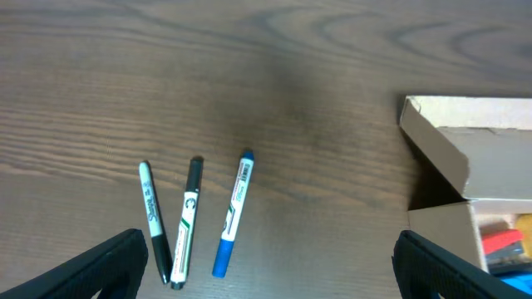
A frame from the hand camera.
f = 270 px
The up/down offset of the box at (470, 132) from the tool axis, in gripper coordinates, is 5.1 cm down.
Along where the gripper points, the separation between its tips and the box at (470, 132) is 23.1 cm.
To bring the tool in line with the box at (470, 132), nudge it right.
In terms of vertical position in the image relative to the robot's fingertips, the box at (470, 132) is further up.
